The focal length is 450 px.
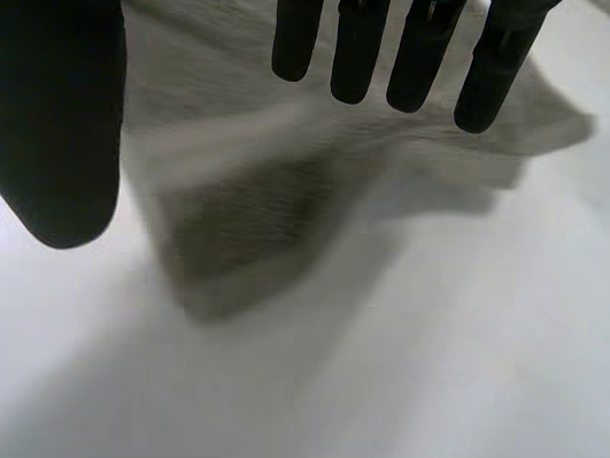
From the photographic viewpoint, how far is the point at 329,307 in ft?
0.708

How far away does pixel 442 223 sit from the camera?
0.268m

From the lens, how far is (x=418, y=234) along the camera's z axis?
10.11 inches

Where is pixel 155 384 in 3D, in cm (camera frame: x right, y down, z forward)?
(-5.8, 6.0, 17.5)

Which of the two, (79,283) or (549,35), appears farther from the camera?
(549,35)

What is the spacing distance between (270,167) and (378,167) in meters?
0.065

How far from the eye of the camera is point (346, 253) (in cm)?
23.1

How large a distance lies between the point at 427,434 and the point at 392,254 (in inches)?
3.41

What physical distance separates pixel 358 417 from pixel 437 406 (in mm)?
42

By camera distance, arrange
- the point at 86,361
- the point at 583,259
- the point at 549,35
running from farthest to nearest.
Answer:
1. the point at 549,35
2. the point at 583,259
3. the point at 86,361

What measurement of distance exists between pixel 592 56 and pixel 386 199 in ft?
1.343

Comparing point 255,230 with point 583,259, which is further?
point 583,259

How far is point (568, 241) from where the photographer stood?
30.9cm

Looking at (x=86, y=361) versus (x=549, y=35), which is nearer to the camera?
(x=86, y=361)

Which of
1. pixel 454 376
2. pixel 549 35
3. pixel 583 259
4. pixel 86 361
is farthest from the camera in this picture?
pixel 549 35

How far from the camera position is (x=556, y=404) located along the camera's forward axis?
23.7 centimetres

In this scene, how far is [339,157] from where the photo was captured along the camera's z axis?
0.821ft

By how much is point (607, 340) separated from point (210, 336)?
0.237 m

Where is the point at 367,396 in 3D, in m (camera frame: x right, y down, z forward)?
(0.027, 0.074, 0.204)

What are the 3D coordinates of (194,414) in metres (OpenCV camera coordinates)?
(-0.042, 0.071, 0.175)

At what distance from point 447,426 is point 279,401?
0.267 feet

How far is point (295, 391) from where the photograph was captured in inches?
7.60

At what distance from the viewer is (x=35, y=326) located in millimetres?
168
